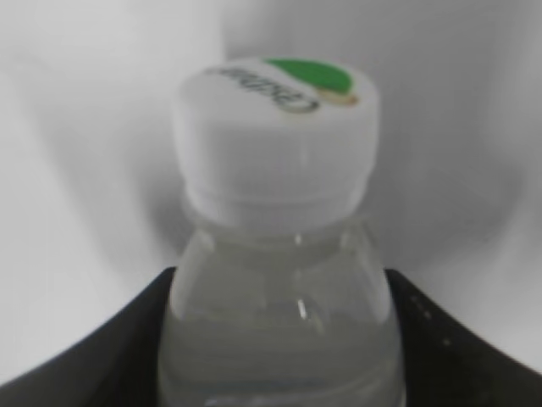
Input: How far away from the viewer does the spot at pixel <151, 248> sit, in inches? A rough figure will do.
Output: Roughly 5 inches.
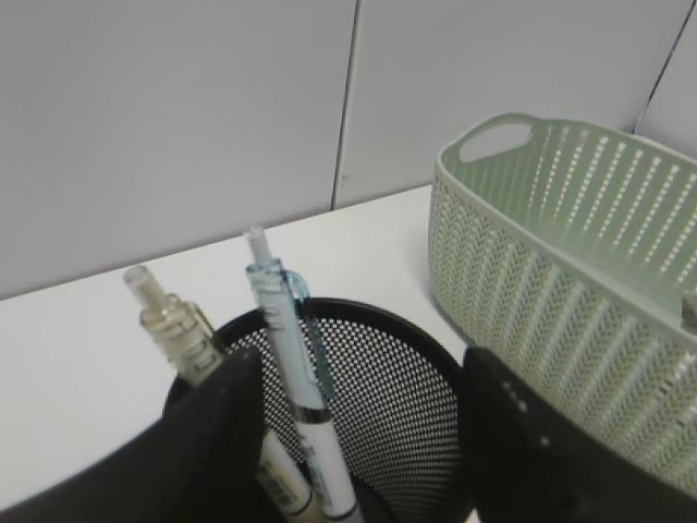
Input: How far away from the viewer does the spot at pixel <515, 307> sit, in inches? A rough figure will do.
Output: Roughly 10 inches.
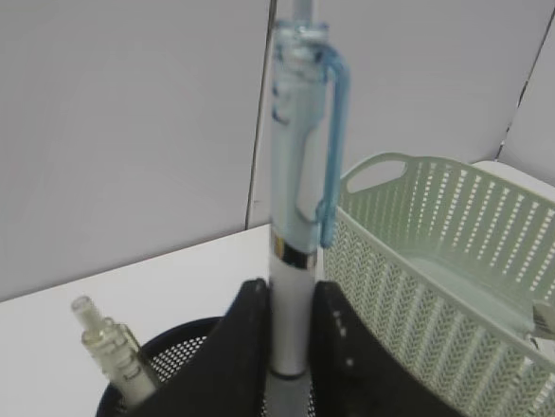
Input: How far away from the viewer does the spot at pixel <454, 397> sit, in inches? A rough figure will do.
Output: Roughly 10 inches.
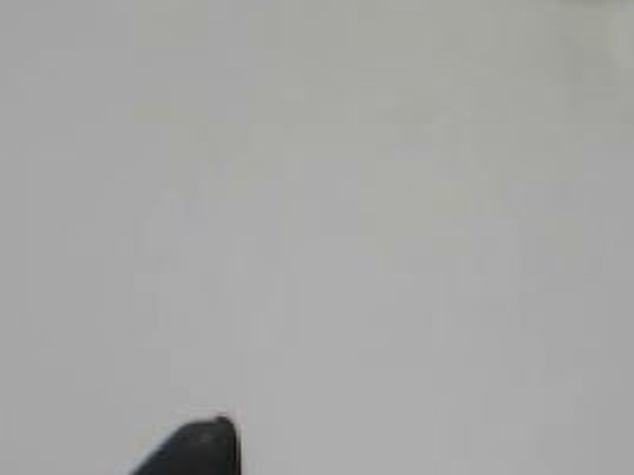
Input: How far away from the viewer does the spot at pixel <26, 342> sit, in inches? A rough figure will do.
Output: Roughly 17 inches.
